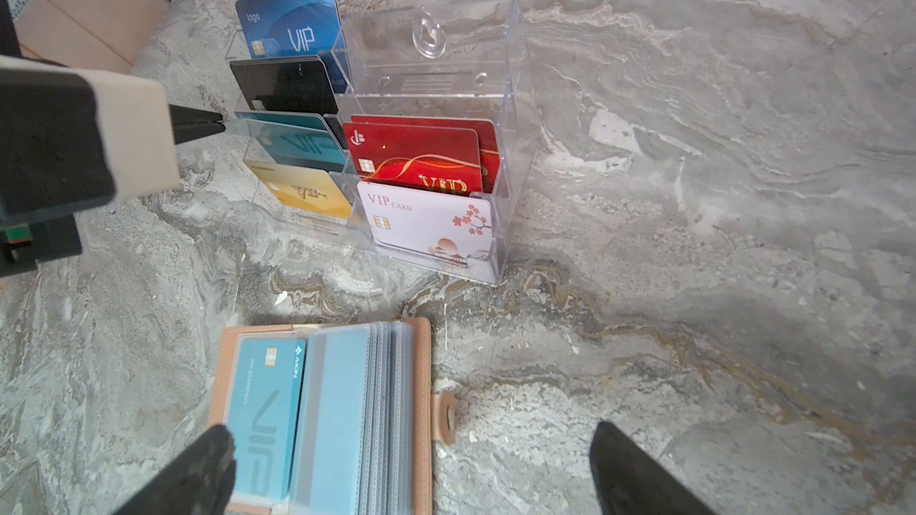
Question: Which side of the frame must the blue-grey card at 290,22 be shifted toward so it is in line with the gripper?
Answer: right

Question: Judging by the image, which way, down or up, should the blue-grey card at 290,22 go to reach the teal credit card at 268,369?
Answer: down

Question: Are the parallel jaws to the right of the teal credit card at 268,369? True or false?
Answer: true

